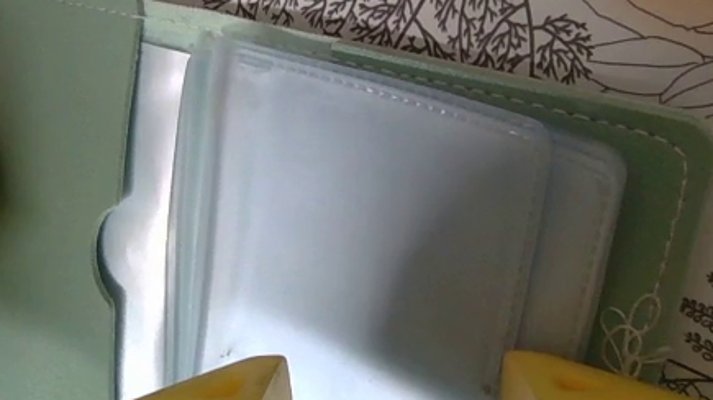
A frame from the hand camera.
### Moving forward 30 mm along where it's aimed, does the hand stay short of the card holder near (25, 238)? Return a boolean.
True

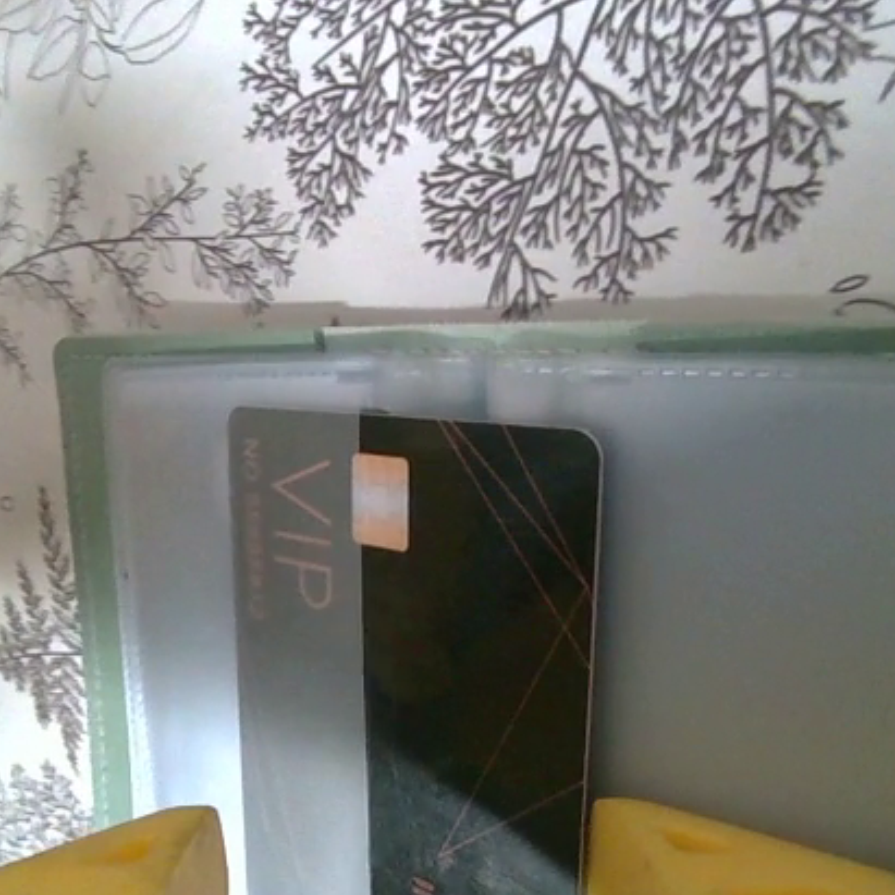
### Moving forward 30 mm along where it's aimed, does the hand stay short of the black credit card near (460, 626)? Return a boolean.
False

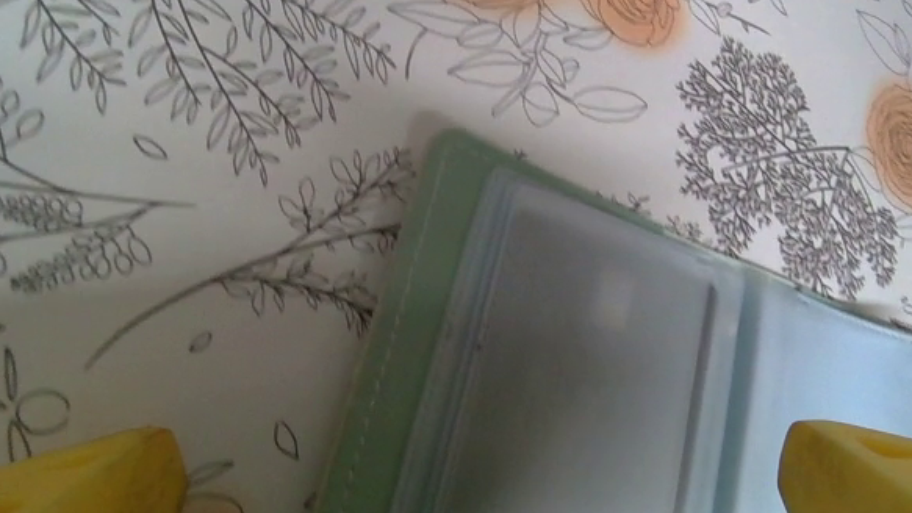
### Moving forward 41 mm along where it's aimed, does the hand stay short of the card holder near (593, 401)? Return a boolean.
False

